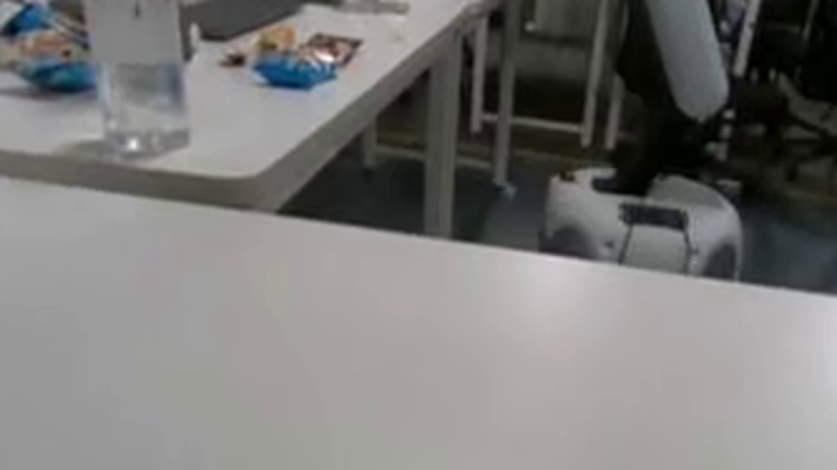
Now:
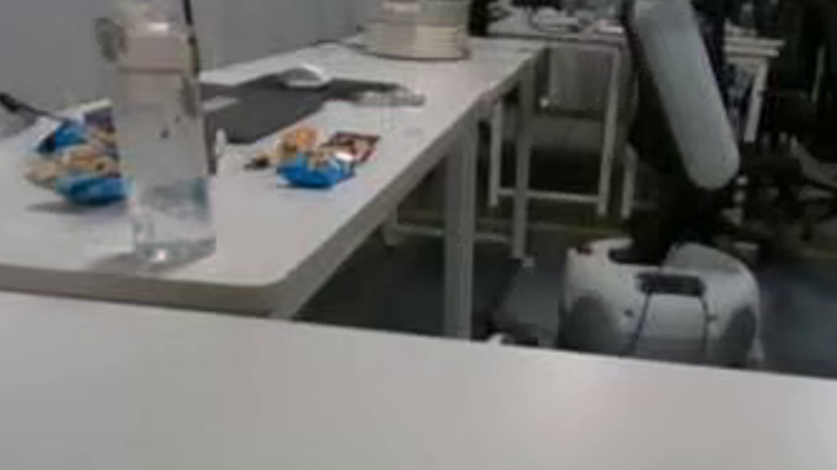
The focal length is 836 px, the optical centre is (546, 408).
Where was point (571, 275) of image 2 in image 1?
[553, 203]
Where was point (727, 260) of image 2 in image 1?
[711, 194]
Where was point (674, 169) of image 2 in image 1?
[662, 98]
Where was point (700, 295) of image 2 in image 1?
[682, 228]
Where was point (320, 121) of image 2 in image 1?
[299, 23]
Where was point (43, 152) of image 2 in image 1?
[5, 35]
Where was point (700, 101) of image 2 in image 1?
[691, 25]
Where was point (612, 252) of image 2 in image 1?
[595, 181]
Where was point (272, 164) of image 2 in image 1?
[249, 61]
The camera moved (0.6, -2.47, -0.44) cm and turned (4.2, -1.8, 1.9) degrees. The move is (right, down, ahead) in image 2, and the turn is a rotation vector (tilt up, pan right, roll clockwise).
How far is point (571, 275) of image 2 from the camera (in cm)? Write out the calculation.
Same point in image 1: (553, 203)
Lens distortion: small
With the camera's turn undone = (553, 203) rotated by (-4.2, 1.8, -1.9) degrees = (573, 266)
Parallax in y = 266 - 275 = -9 px, too small to triangulate
Estimated depth ≈ 235.6 cm
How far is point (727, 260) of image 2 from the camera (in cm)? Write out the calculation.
Same point in image 1: (711, 194)
Lens distortion: small
With the camera's turn undone = (711, 194) rotated by (-4.2, 1.8, -1.9) degrees = (729, 251)
Parallax in y = 251 - 260 = -9 px, too small to triangulate
Estimated depth ≈ 242.6 cm
